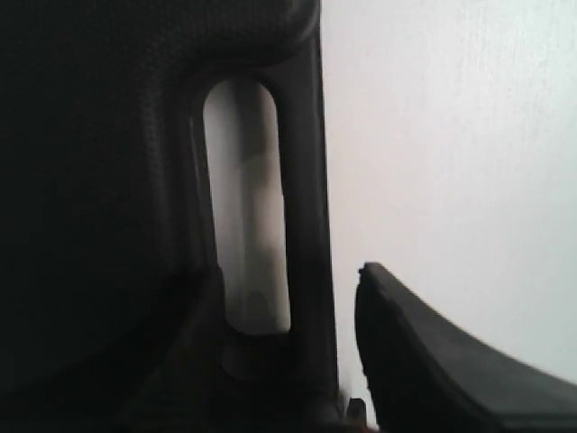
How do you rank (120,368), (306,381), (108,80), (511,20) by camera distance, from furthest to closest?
1. (511,20)
2. (306,381)
3. (108,80)
4. (120,368)

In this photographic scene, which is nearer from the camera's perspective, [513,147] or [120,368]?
[120,368]

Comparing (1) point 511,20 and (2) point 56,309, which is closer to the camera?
(2) point 56,309

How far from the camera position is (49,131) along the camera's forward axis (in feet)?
0.338

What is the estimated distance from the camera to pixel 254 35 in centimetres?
10.1

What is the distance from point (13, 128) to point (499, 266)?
0.556 ft

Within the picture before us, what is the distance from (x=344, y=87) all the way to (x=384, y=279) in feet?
0.260

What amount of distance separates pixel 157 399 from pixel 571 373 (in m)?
0.191

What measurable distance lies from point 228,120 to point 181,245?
0.207ft

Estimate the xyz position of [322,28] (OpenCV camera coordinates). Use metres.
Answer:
(0.012, -0.058, 0.155)

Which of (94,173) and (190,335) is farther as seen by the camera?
(94,173)

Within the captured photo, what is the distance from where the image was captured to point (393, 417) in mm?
91

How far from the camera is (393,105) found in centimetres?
16.1

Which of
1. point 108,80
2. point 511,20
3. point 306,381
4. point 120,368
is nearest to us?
point 120,368

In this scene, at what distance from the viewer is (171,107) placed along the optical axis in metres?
0.105

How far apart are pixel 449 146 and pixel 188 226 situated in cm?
10.3

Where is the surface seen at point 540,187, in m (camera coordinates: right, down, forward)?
(0.096, -0.004, 0.170)

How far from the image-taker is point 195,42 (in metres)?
0.100

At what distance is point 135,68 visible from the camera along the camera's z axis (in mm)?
101

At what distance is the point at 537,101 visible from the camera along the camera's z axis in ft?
0.534

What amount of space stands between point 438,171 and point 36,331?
13.9 cm

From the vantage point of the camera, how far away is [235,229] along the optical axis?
6.67 inches

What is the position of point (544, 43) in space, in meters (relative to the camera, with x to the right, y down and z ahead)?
(0.091, -0.054, 0.158)
